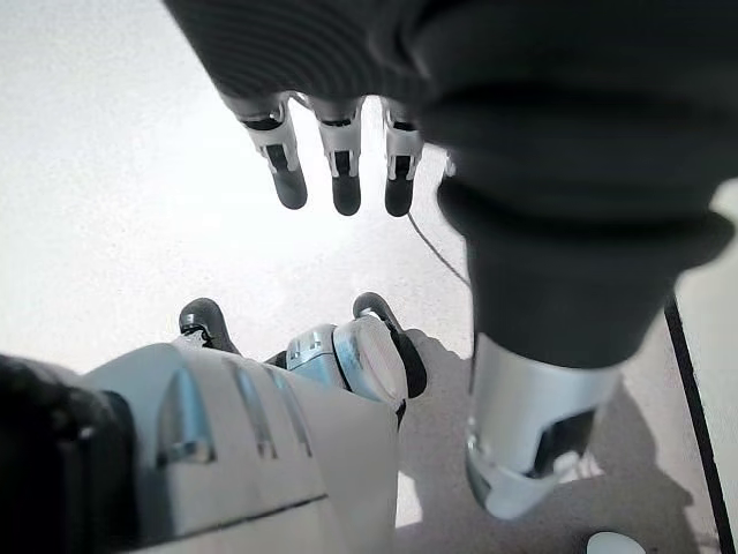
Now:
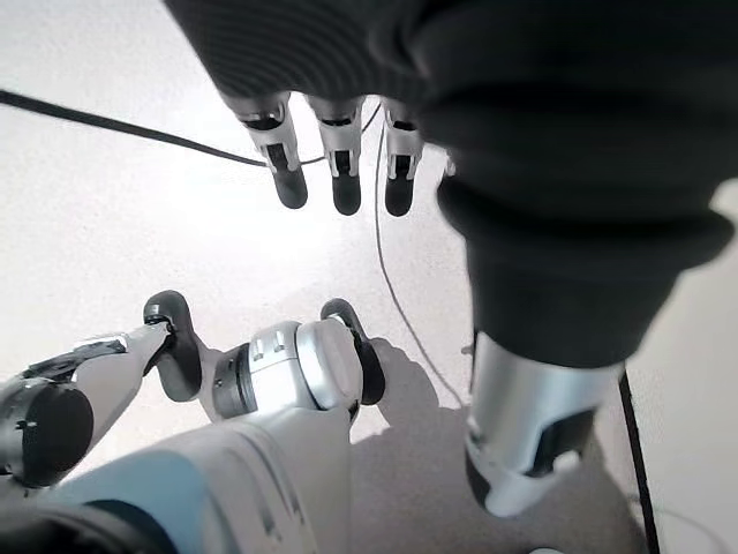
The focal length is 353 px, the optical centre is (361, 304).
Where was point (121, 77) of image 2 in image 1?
[133, 89]
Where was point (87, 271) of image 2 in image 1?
[120, 287]
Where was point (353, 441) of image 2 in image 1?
[400, 438]
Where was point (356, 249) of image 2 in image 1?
[384, 240]
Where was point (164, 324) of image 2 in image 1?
[199, 333]
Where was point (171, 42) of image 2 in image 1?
[178, 46]
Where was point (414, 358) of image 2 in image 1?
[452, 347]
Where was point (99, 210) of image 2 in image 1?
[125, 225]
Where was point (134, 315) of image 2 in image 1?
[170, 325]
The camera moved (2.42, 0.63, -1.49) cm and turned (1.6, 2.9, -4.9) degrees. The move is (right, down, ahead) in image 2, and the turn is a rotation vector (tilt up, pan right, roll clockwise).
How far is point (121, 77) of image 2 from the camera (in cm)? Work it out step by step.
Same point in image 1: (133, 89)
Lens distortion: too large to triangulate
Depth ≈ 65.0 cm
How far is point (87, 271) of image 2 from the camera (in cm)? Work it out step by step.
Same point in image 1: (120, 287)
Lens distortion: too large to triangulate
Depth ≈ 66.0 cm
